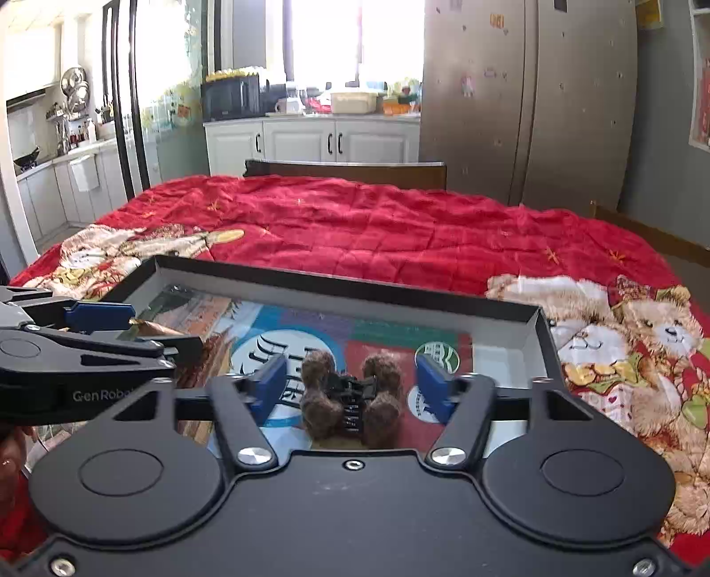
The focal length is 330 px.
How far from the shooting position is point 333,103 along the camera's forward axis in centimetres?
164.8

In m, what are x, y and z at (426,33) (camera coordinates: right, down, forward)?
(0.275, -0.928, 0.968)

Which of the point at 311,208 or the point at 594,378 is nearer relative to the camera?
the point at 594,378

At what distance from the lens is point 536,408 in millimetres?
69

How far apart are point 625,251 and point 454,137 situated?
0.955 m

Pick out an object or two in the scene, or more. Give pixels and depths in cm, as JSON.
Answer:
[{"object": "fridge", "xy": [533, 98], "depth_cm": 97.7}]

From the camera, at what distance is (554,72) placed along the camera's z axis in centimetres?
89.1

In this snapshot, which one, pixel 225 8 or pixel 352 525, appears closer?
pixel 352 525

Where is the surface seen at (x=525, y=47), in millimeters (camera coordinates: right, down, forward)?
(642, -867, 879)

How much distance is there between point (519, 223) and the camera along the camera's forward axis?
16.35 inches

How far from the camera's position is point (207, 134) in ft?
6.019

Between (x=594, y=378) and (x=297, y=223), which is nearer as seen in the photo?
(x=594, y=378)

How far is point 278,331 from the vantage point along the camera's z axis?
230mm

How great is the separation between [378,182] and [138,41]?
176.2cm

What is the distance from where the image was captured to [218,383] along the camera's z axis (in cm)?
8.4

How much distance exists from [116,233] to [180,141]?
1819mm

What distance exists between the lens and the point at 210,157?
1.917 meters

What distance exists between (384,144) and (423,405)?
1.614 meters
